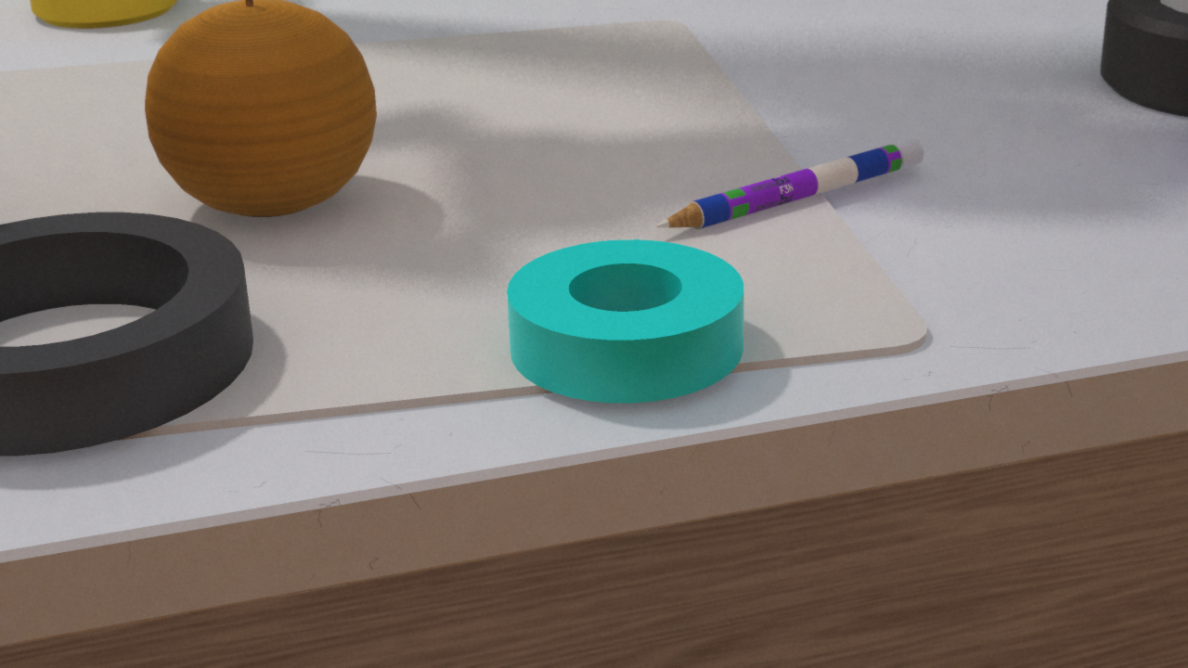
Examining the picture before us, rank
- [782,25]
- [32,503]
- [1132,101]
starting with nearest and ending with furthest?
[32,503], [1132,101], [782,25]

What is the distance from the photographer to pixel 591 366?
0.465 meters

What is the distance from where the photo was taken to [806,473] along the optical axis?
47.1cm

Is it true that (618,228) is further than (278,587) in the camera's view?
Yes

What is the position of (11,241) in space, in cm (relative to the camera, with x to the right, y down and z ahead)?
(-17.3, -2.7, 51.7)

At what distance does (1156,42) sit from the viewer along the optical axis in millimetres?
657

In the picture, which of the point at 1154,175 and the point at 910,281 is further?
the point at 1154,175

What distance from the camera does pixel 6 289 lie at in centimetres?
52.2

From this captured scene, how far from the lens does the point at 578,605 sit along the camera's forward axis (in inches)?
55.78

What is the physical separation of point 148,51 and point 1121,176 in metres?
0.423

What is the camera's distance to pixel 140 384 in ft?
1.495

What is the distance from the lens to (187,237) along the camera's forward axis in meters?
0.517

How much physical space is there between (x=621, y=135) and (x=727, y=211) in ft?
0.312

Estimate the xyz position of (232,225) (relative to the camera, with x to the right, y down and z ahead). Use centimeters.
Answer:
(-12.2, -3.6, 58.6)

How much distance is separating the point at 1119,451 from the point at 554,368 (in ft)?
4.096

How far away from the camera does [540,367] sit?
47.5 centimetres
